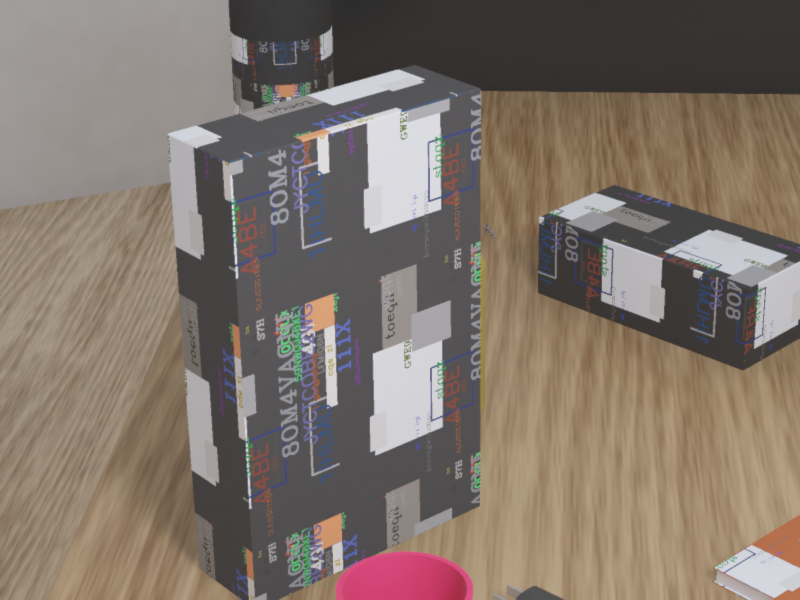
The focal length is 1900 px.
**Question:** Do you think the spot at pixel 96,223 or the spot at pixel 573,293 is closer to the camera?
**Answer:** Of the spot at pixel 573,293 and the spot at pixel 96,223, the one nearer the lens is the spot at pixel 573,293.

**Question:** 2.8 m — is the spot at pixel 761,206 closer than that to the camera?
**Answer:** Yes.

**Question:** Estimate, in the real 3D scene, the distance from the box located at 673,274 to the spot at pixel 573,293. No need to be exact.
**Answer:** Going straight from the box located at 673,274 to the spot at pixel 573,293 covers 0.1 m.

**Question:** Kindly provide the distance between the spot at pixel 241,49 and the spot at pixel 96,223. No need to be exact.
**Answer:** The distance separating the spot at pixel 241,49 and the spot at pixel 96,223 is roughly 2.2 m.

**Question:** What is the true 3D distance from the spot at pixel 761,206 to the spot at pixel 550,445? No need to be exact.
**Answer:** The actual distance between the spot at pixel 761,206 and the spot at pixel 550,445 is close to 0.5 m.

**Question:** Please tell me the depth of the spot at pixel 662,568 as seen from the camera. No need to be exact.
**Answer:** The depth of the spot at pixel 662,568 is 1.1 m.

